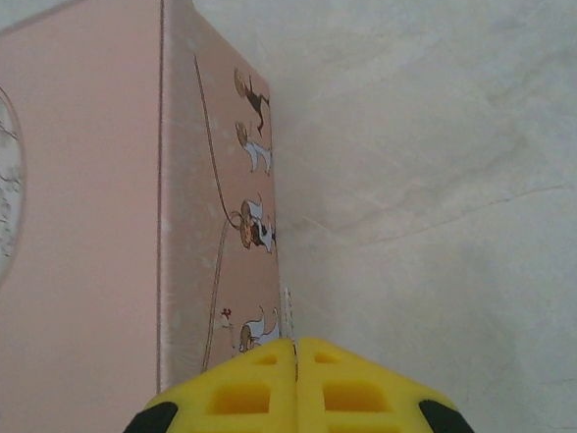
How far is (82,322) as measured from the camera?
0.125m

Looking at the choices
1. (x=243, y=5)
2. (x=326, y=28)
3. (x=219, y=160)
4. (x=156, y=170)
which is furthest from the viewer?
(x=243, y=5)

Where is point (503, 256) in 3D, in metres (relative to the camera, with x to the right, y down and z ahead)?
(0.088, 0.016, 0.156)

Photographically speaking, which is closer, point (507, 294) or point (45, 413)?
point (45, 413)

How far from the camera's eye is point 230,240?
15.1 cm

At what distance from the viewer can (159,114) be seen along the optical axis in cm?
12.4

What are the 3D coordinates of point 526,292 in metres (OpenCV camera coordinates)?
(0.095, 0.030, 0.152)

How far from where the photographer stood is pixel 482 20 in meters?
0.172

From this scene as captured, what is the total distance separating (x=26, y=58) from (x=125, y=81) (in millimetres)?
59

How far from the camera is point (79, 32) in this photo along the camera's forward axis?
14.4cm

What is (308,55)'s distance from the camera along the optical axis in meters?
0.203

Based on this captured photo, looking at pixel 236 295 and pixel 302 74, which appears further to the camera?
pixel 302 74

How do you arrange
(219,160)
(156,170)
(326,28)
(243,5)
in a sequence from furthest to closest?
(243,5) → (326,28) → (219,160) → (156,170)

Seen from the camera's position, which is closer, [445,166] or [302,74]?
[445,166]

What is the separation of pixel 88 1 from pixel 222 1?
0.105 meters

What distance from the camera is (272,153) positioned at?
0.201 meters

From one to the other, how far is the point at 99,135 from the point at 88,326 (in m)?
0.064

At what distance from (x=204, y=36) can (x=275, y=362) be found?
0.126 m

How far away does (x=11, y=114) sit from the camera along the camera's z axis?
15.4cm

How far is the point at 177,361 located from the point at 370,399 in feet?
0.217

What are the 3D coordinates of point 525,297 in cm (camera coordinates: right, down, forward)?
(9.4, 3.2, 15.2)

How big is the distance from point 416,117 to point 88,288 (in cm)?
15.2

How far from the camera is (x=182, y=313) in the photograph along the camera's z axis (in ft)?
0.395
